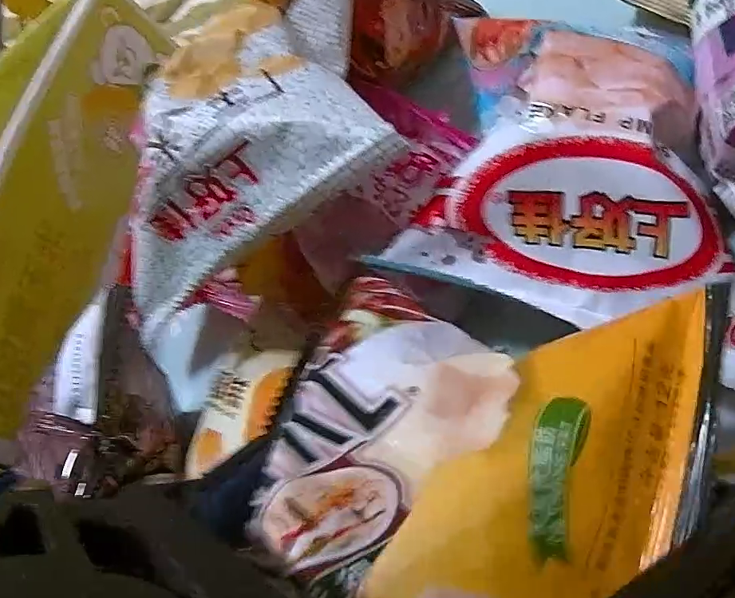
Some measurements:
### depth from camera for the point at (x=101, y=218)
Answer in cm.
31.2

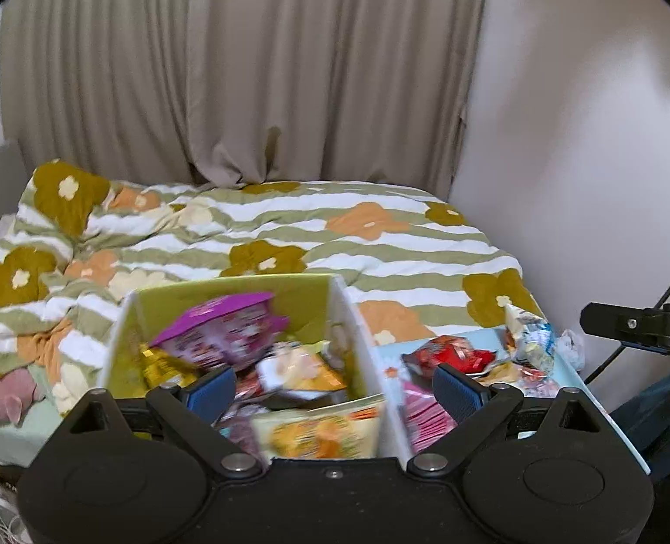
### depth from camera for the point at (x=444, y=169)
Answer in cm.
150.6

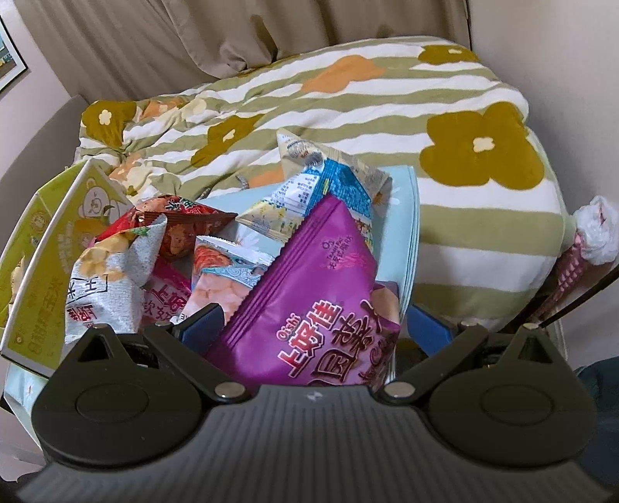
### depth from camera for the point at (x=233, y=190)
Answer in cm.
65.0

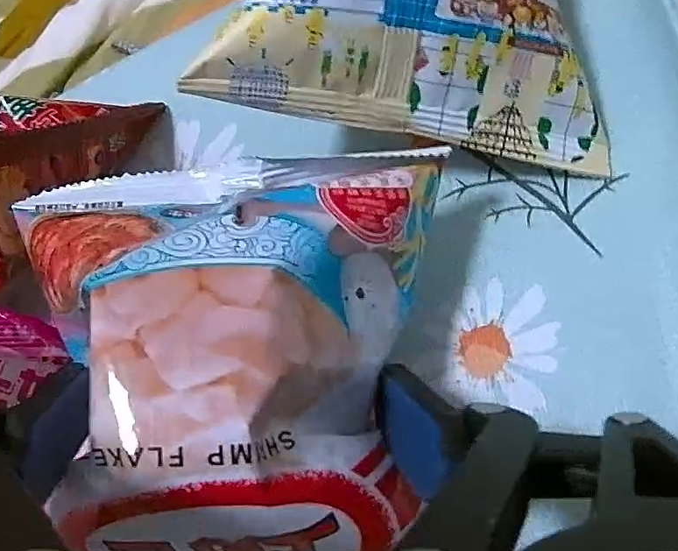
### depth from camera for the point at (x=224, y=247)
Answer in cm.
11.6

